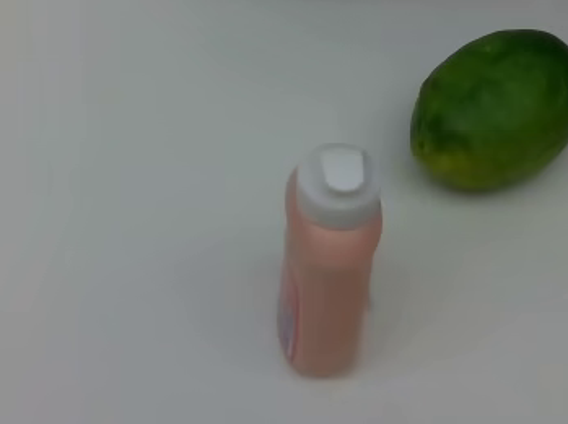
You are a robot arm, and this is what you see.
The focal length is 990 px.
Is the x-value of the green fruit @ (502, 108) larger than that of the pink bottle @ (334, 221) in the image?
Answer: Yes.
If a robot used the green fruit @ (502, 108)'s position as its estimate of where the pink bottle @ (334, 221) is, which way would that estimate be off in the image, right or left?
Answer: Right.
If this image loads line by line from the top down, which of the green fruit @ (502, 108) or the pink bottle @ (334, 221) appears on screen first?
Answer: The green fruit.
